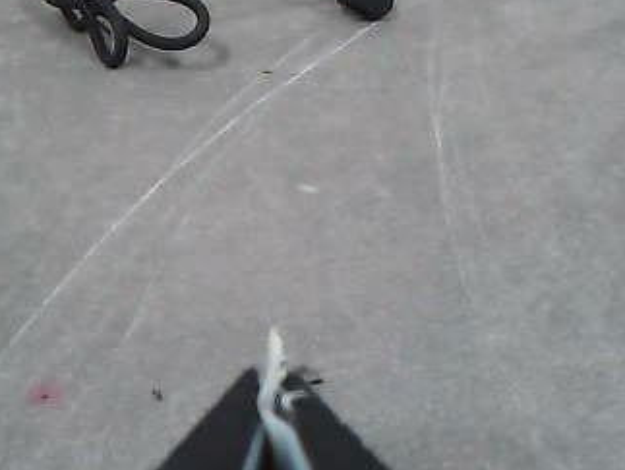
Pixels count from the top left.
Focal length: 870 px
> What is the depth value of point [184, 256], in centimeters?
34.3
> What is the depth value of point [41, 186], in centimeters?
38.2
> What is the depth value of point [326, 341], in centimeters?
30.6
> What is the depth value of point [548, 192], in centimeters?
38.7
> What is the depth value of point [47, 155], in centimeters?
40.5
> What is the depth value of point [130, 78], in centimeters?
47.5
